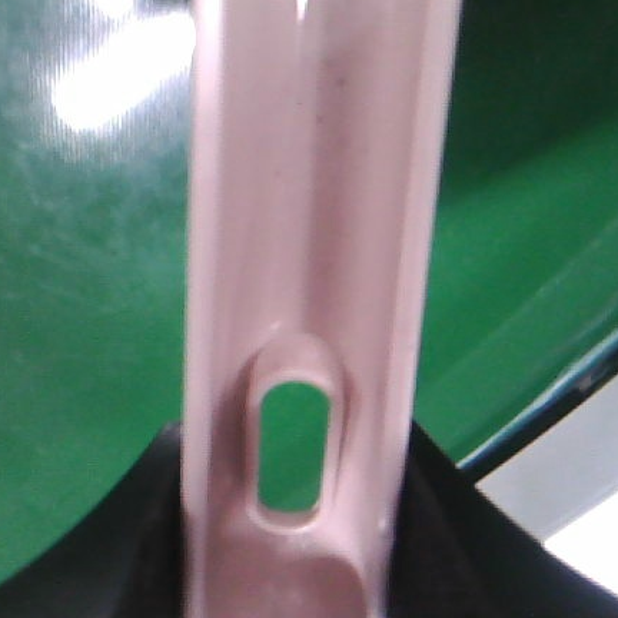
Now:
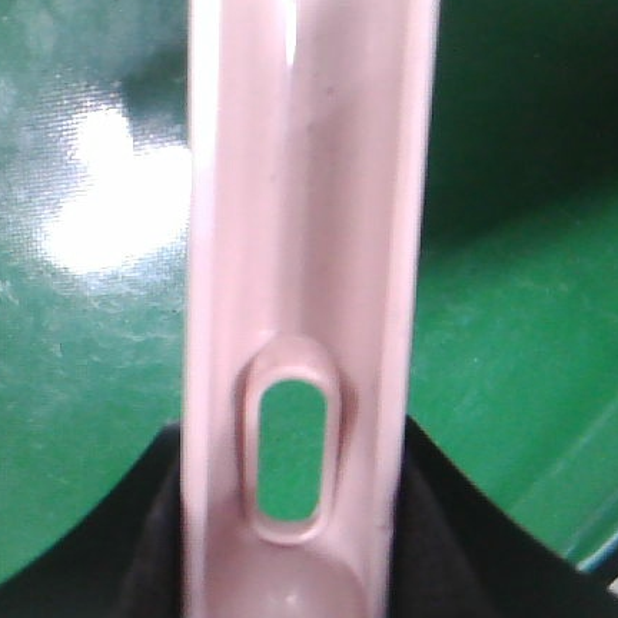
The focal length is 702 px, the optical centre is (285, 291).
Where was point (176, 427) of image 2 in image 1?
on the gripper
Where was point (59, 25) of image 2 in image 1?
out of view
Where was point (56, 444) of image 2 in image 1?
[37, 163]
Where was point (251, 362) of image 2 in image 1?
moved
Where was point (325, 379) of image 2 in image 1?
moved
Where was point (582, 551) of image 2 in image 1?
out of view
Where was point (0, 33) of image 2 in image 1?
out of view
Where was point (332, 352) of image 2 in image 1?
moved
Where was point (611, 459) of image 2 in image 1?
out of view
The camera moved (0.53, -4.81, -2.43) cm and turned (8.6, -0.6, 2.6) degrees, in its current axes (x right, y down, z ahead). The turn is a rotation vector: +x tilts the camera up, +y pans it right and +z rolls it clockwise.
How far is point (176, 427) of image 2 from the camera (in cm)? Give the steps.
In image 1: it moves with the camera, so can't triangulate
Depth by eye: about 10.9 cm
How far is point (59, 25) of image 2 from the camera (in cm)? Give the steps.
In image 1: out of view, so can't triangulate
Depth by eye: about 15.7 cm
